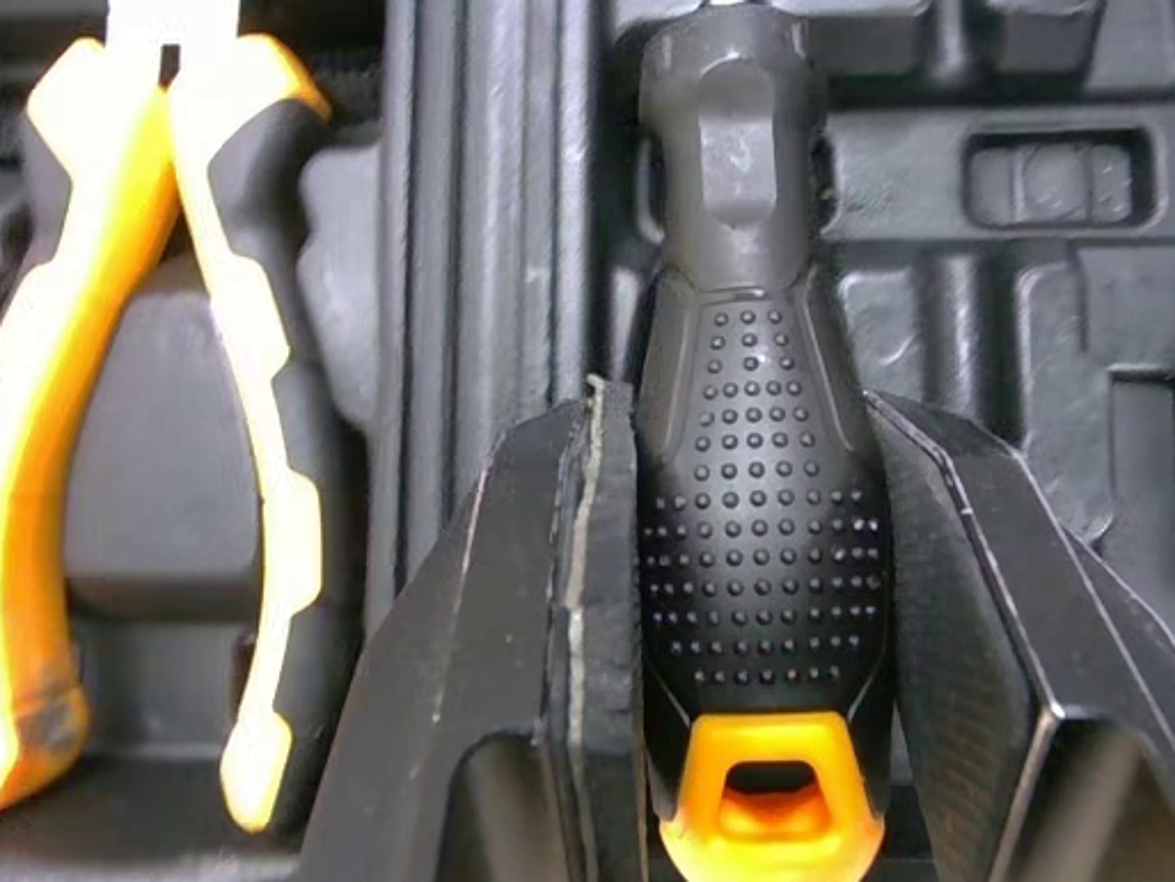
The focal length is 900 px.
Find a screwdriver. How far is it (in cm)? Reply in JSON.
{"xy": [761, 484], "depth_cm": 7.7}
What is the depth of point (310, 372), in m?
0.105
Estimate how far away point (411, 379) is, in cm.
10.2
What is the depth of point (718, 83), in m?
0.089
